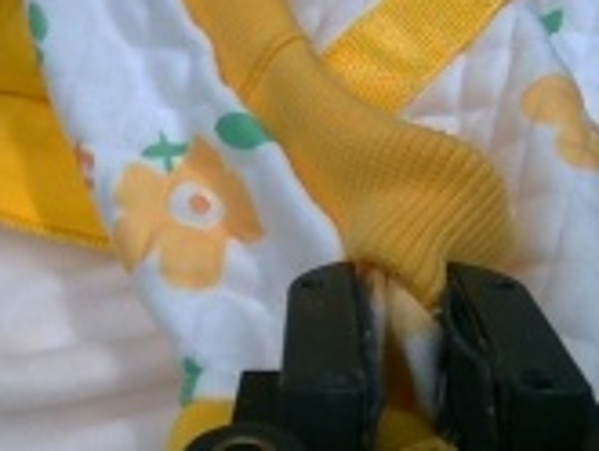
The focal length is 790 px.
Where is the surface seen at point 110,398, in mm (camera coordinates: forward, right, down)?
(149, -35, 33)

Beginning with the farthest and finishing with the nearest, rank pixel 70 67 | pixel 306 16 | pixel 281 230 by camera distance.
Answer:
pixel 306 16 > pixel 70 67 > pixel 281 230

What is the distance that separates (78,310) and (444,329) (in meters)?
0.094

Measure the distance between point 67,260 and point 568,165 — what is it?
0.106 metres

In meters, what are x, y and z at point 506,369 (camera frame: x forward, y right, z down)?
(0.073, 0.020, 0.014)

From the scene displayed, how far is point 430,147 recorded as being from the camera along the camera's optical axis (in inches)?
3.76

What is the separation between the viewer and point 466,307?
8.8 cm

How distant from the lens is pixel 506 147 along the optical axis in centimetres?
11.8

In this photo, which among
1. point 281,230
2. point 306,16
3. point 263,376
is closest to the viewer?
point 263,376

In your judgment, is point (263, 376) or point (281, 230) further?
point (281, 230)

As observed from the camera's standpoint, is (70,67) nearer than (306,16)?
Yes

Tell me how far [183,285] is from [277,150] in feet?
0.073

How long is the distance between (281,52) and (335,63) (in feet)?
0.098

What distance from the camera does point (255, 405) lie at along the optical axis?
0.261 ft

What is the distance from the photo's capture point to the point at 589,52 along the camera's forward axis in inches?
5.72

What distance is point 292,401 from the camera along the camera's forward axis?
73mm

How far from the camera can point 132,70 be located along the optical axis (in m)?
0.133

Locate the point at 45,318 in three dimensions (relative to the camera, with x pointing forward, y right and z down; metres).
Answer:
(0.159, -0.051, 0.019)

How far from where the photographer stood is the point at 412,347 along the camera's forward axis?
0.093m

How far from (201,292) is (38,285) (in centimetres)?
7.2

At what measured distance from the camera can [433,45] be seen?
145 mm

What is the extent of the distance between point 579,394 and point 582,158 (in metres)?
0.045

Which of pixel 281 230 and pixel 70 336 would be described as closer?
pixel 281 230
